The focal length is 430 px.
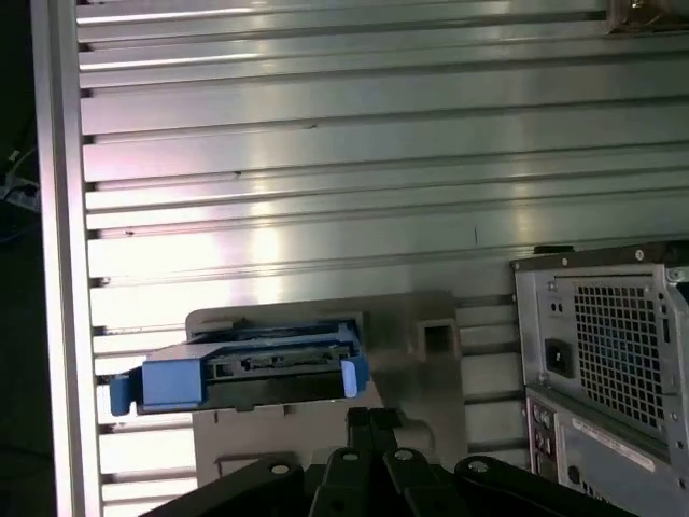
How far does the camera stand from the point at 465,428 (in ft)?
1.141

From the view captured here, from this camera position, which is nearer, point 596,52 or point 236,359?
point 236,359

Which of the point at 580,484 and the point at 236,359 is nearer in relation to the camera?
the point at 236,359

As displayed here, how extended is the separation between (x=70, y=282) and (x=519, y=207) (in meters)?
0.381

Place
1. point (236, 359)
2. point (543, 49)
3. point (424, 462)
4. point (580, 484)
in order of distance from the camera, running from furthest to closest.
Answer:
1. point (543, 49)
2. point (580, 484)
3. point (236, 359)
4. point (424, 462)

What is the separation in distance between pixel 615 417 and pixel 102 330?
14.81 inches

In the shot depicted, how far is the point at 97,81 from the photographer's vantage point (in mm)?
358

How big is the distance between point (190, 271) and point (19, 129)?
1.189 meters

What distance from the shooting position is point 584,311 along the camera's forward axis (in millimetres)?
281

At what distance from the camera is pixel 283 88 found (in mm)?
360

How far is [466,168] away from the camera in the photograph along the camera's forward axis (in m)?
0.359

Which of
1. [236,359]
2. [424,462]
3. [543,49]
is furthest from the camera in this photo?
[543,49]

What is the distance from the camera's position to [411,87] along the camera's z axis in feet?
1.186

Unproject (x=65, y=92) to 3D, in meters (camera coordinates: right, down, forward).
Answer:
(-0.233, -0.144, 0.355)

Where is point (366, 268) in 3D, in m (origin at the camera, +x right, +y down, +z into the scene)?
(0.020, 0.004, 0.354)

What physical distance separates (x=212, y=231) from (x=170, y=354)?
165 millimetres

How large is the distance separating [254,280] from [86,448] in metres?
0.193

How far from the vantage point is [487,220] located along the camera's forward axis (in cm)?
35.8

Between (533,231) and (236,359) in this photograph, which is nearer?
(236,359)

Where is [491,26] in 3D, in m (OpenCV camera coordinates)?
(0.129, -0.204, 0.364)

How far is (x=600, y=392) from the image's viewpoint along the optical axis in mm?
266

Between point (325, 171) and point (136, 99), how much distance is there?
6.76 inches

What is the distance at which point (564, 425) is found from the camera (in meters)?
0.285
